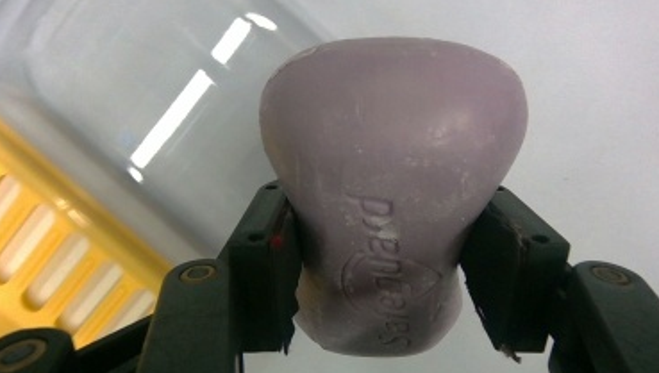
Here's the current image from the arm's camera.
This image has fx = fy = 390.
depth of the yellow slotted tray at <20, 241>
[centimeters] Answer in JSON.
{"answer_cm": 16.2}
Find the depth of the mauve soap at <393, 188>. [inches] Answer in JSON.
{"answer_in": 2.7}
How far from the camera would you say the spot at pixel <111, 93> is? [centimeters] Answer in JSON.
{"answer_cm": 15.8}
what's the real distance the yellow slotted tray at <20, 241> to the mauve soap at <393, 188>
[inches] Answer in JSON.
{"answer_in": 6.6}
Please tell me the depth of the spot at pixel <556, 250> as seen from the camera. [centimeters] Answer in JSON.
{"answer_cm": 6.6}
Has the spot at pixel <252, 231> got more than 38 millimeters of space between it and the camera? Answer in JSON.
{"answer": true}
